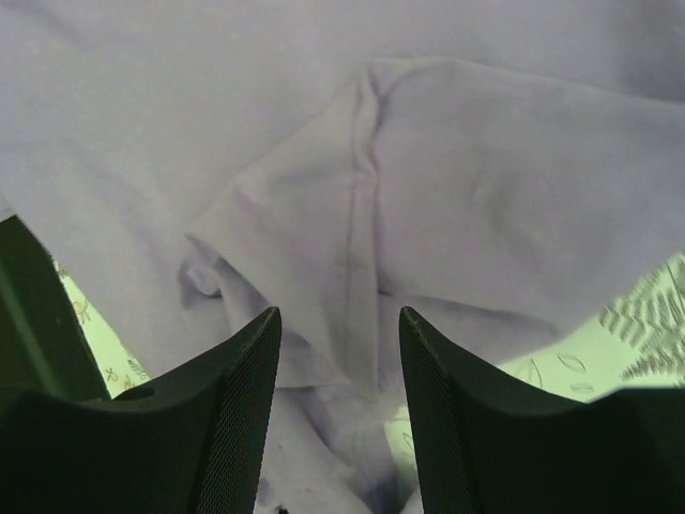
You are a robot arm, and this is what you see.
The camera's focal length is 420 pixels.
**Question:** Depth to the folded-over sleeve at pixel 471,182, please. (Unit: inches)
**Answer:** 7.3 in or so.

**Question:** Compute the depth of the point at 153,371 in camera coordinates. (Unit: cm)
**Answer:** 27.0 cm.

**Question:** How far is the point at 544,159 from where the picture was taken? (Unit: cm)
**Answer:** 17.4 cm, roughly.

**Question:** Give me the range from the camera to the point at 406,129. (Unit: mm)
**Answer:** Around 188 mm.

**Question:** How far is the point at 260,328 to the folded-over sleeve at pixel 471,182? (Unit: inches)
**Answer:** Just about 4.6 in.

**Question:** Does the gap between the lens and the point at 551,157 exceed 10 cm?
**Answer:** Yes.

